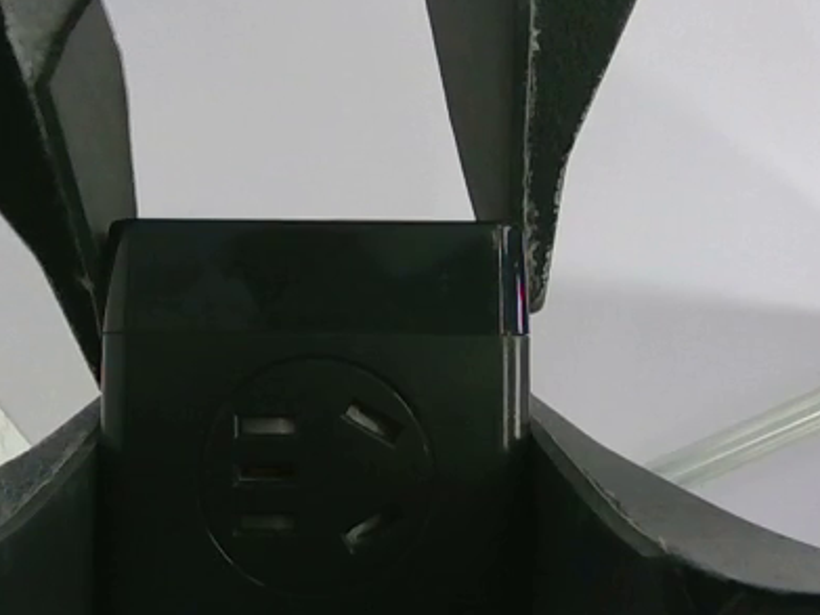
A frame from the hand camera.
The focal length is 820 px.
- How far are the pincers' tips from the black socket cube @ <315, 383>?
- 0.041 m
